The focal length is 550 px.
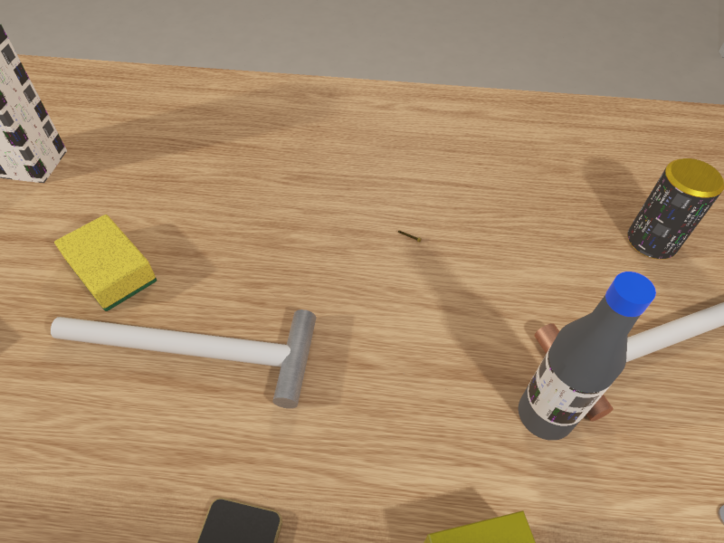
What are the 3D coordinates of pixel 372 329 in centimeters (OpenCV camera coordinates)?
(1.2, 6.9, 65.0)

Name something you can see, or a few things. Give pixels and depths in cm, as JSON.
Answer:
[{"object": "can", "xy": [675, 207], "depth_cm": 65.1}, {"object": "hammer", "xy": [207, 347], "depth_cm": 60.5}, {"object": "sponge", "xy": [106, 261], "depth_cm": 65.5}, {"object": "bottle", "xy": [585, 359], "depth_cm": 45.6}]

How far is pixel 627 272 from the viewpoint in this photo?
0.415 meters

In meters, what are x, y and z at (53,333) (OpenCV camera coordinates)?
(-0.347, 0.070, 0.617)

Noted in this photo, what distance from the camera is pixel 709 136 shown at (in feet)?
2.891

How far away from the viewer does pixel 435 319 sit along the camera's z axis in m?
0.660

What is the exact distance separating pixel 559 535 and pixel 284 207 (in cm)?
51.4

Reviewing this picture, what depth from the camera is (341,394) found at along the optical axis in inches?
23.59

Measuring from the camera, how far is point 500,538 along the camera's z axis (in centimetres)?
45.8

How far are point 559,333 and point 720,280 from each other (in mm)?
361

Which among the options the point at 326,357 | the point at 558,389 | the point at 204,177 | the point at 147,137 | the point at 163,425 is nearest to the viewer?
the point at 558,389

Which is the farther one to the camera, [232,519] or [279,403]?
[279,403]

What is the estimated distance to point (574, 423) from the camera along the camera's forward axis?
1.766 ft

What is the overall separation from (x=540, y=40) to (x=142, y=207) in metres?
2.351

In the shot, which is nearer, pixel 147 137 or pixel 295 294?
pixel 295 294

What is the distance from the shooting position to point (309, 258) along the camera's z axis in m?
0.714

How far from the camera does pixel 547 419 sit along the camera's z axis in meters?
0.539

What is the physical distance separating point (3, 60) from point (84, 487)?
0.528 meters
